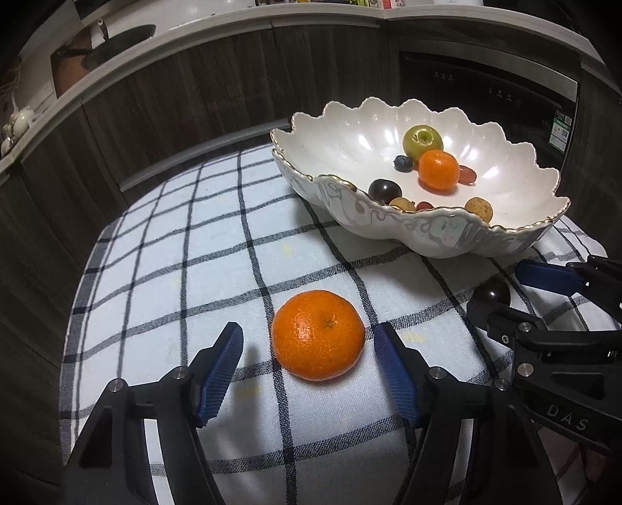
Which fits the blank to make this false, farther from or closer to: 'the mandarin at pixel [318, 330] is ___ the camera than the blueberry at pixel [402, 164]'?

farther from

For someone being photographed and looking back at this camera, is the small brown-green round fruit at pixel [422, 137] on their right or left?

left

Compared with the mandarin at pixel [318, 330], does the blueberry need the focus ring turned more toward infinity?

yes

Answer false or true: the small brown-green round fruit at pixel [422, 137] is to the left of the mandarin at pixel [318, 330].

false

